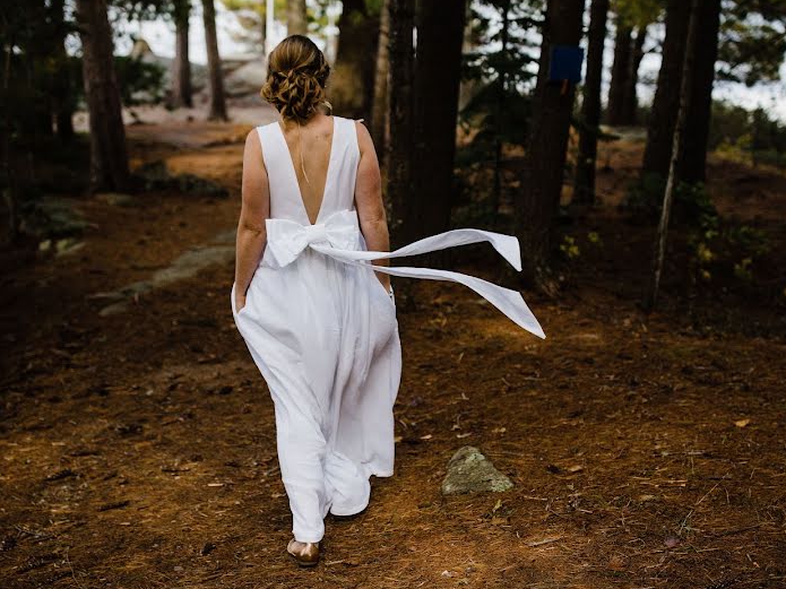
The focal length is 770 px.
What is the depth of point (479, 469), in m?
4.297
